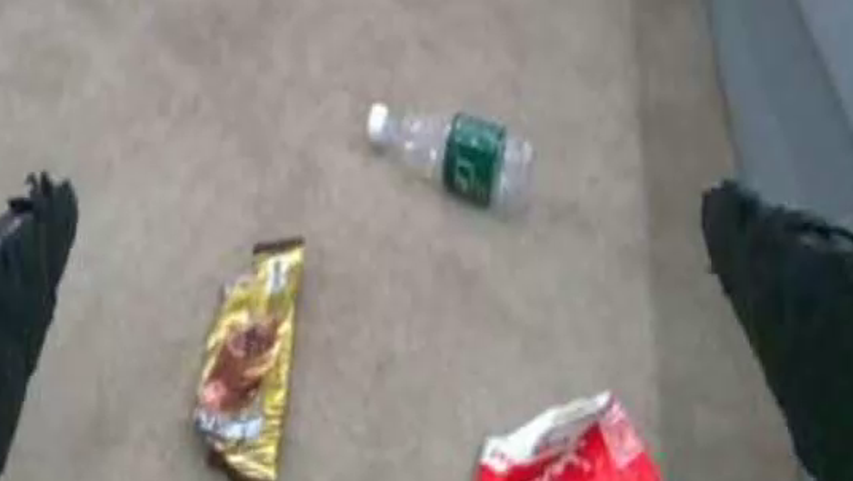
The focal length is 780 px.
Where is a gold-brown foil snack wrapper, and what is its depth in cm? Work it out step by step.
Location: (247, 359)
Endpoints: (231, 478), (260, 244)
Span in the image = √((260 - 231)² + (478 - 244)²) = 236 px
Physical span ≈ 19.6 cm
Distance from the camera = focal length · physical span / span in the image = 780 · 19.6 / 236 = 64.8 cm
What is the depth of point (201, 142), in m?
0.844
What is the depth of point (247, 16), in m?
1.047
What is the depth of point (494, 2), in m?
1.188
